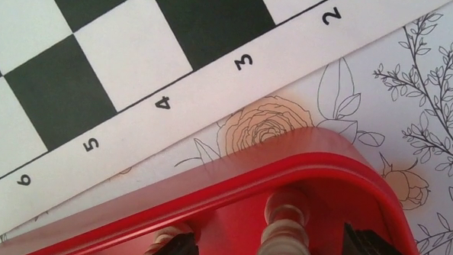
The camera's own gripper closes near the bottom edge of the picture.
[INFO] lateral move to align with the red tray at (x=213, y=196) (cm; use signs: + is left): +1.6
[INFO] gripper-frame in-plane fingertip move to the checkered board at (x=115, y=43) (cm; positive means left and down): (+6.6, -4.8)
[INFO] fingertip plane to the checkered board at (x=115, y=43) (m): 0.061
